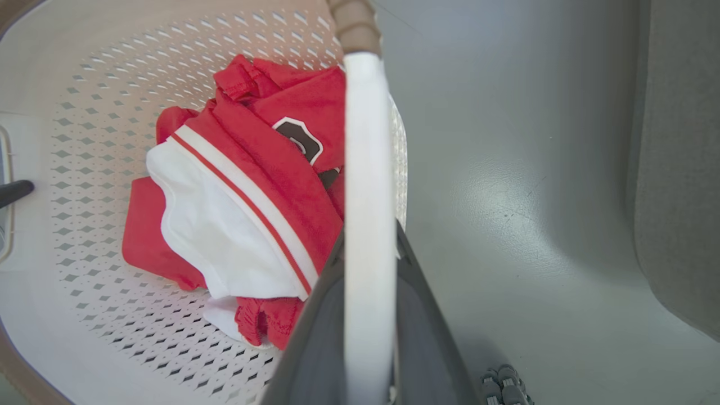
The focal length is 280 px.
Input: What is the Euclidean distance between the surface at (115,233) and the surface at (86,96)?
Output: 10.5 cm
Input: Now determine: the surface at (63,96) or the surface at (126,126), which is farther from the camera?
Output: the surface at (126,126)
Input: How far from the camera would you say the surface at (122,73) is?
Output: 19.4 cm
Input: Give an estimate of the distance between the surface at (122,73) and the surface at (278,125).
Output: 13.3 cm
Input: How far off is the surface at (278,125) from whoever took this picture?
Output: 17.3 cm
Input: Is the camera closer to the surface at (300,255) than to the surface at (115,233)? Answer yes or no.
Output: yes
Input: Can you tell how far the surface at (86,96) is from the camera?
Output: 19.0 cm
